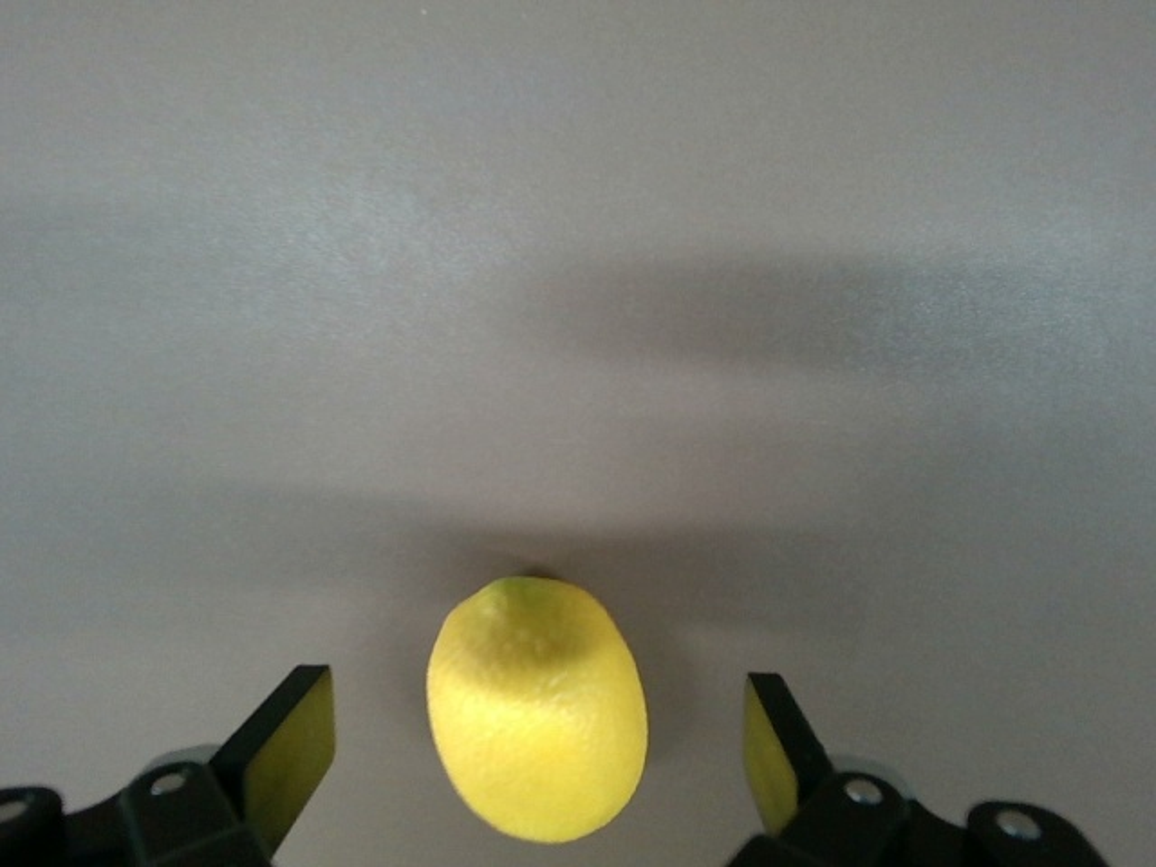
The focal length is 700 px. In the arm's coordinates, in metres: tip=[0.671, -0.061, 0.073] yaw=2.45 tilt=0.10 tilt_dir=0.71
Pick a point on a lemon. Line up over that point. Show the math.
Lemon: at (539, 710)
Spot straight below the gripper: (546, 657)
Offset right in the image ≈ -0.002 m
Offset up in the image ≈ -0.012 m
Image right, in the arm's axes = (cos(yaw), sin(yaw)) = (cos(2.45), sin(2.45)) = (-0.770, 0.638)
Image up, in the arm's axes = (-sin(yaw), cos(yaw)) = (-0.638, -0.770)
Move = offset right × image right + offset up × image up = -0.002 × (-0.770, 0.638) + (-0.012) × (-0.638, -0.770) = (0.009, 0.008) m
Goal = tip + move = (0.671, -0.061) + (0.009, 0.008) = (0.680, -0.053) m
Distance to move = √(0.009² + 0.008²) = 0.012 m
Lined up before the move (within 0.02 m)? 0.012 < 0.02, so yes
